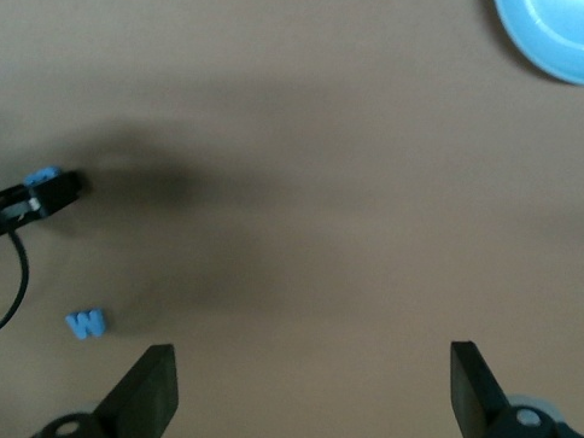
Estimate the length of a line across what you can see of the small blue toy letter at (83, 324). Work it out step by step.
Real span ≈ 4.0 cm
Edge pixels: (70, 327), (104, 321)
Span in pixels = sqrt((104 - 70)^2 + (327 - 321)^2) = 35 px
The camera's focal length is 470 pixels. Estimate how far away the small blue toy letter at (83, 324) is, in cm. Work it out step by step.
Distance = focal length * real span / span in pixels = 470 * 4.0 / 35 = 53.7 cm
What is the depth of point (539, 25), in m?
0.386
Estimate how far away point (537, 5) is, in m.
0.384
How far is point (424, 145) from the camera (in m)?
0.435
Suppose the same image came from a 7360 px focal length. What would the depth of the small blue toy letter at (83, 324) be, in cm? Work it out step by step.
Distance = focal length * real span / span in pixels = 7360 * 4.0 / 35 = 841.1 cm
